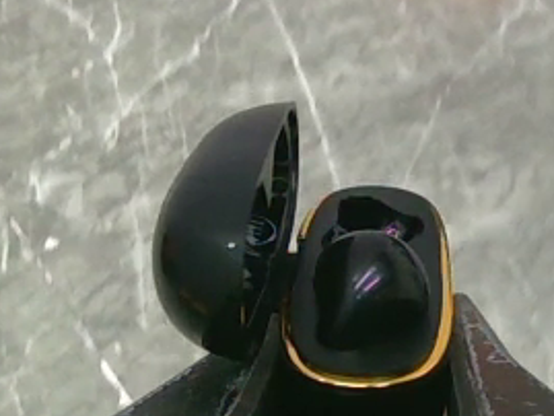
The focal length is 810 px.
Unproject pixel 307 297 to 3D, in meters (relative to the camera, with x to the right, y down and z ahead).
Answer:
(0.005, 0.012, 0.112)

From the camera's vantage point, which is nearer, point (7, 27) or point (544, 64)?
point (7, 27)

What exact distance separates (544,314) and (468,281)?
4.1 centimetres

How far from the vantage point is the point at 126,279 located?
36.0 cm

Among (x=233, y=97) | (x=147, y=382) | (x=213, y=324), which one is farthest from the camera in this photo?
(x=233, y=97)

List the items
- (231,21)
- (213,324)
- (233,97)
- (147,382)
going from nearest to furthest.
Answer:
(213,324) < (147,382) < (233,97) < (231,21)

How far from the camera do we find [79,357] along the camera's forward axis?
1.083 ft

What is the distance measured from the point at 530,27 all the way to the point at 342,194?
491 mm

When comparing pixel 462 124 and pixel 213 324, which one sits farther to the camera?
pixel 462 124

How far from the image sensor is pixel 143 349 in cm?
33.7

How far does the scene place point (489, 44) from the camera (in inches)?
21.55

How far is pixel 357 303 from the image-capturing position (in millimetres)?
104

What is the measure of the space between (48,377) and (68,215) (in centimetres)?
8.6

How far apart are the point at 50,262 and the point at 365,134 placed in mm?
184

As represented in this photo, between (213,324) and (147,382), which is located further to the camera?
(147,382)

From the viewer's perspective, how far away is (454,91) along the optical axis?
49.9cm

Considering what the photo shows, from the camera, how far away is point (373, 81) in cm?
49.4

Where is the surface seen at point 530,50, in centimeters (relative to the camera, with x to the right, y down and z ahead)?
(17.9, -11.2, 55.3)

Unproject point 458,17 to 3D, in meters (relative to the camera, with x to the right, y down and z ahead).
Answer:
(0.130, -0.137, 0.565)

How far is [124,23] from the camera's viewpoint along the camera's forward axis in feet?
1.61

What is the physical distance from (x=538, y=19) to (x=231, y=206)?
0.55 metres

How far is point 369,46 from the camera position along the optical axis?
0.52 m

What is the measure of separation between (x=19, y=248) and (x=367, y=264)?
285 millimetres
